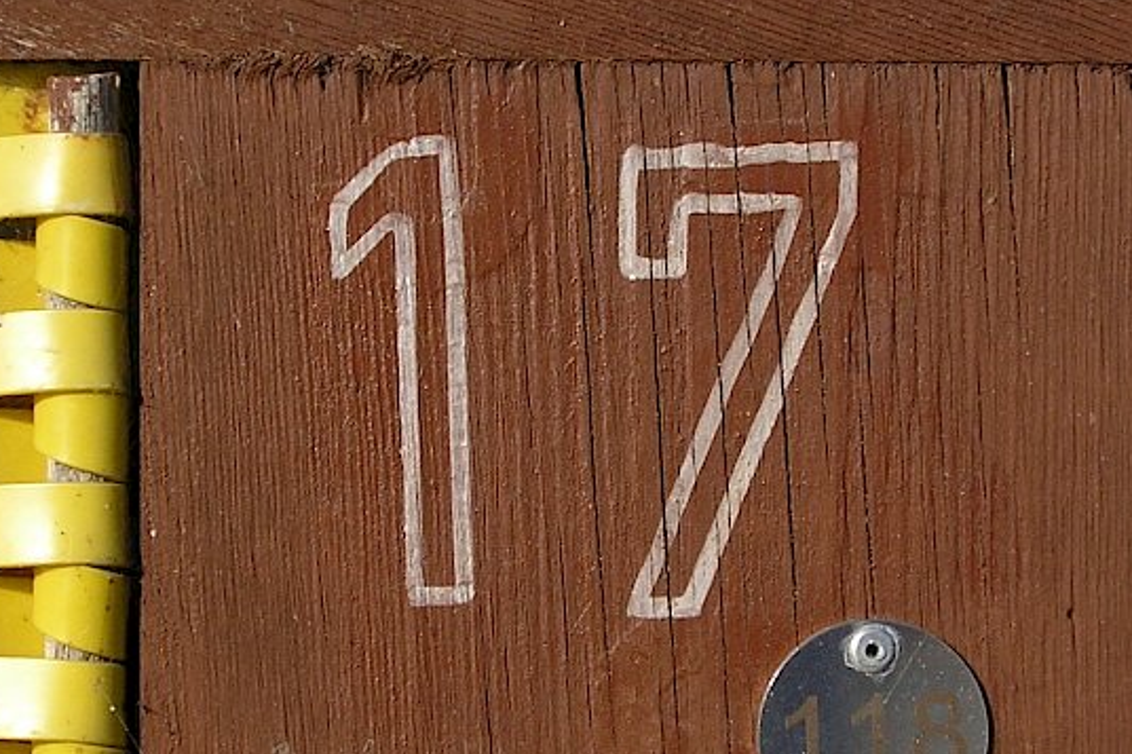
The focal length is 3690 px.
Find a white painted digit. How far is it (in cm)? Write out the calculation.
Pixel: (740, 347)
Edge pixels: (685, 617), (757, 146)
Apparent size = √((757 − 685)² + (617 − 146)²) = 476 px
Actual size ≈ 7.1 cm
Depth = focal length × actual size / apparent size = 3690 × 7.1 / 476 = 55.0 cm
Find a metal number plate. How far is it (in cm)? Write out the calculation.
Pixel: (875, 736)
Edge pixels: (757, 744), (989, 727)
Apparent size = √((989 − 757)² + (744 − 727)²) = 233 px
Actual size ≈ 3.5 cm
Depth = focal length × actual size / apparent size = 3690 × 3.5 / 233 = 55.4 cm
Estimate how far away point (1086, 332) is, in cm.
55.3
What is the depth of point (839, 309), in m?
0.552
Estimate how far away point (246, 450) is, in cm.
55.1
